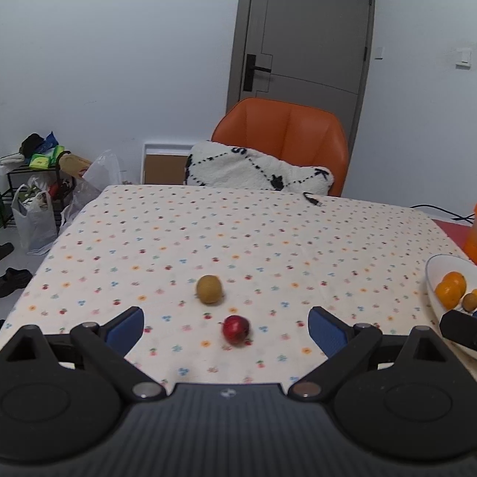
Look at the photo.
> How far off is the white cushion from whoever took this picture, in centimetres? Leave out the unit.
81.4
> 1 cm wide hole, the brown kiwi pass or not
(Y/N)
N
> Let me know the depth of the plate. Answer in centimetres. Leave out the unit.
30.4
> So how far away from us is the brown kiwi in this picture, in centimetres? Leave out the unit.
25.0
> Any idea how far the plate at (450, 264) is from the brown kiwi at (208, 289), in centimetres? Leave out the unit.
34.9
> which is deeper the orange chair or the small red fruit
orange chair
